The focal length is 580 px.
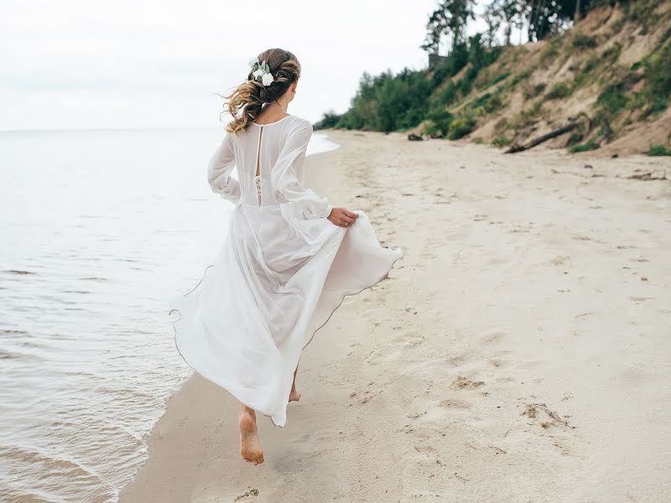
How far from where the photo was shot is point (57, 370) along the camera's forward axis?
4.15m

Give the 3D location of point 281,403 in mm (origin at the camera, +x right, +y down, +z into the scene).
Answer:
(-242, 681, 2607)

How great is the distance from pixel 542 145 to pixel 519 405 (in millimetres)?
15542

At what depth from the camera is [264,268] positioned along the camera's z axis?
287 centimetres

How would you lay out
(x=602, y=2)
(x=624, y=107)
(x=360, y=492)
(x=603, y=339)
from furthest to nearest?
(x=602, y=2) > (x=624, y=107) > (x=603, y=339) > (x=360, y=492)

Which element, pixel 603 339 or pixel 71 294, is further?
pixel 71 294

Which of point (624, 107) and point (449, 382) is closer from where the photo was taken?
point (449, 382)

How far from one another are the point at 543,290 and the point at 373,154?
16.1 m

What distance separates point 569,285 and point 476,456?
2430 mm

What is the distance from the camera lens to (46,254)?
810 centimetres

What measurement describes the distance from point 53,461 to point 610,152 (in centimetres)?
1355

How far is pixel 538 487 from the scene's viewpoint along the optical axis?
2332 millimetres

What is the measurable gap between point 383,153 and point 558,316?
1653 cm

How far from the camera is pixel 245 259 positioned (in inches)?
113

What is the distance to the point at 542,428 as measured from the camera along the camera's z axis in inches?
107

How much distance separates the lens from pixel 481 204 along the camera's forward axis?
833cm

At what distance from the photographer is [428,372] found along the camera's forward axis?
3497mm

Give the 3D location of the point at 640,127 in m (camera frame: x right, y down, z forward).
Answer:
(7.24, -2.94, 14.01)

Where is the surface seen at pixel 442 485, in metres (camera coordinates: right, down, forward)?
(0.44, 0.97, 2.43)

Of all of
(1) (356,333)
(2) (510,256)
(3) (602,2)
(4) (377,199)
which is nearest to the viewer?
(1) (356,333)

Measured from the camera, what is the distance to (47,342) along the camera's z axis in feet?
15.5

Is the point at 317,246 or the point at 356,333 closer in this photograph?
the point at 317,246

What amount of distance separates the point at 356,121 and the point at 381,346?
52.0 metres
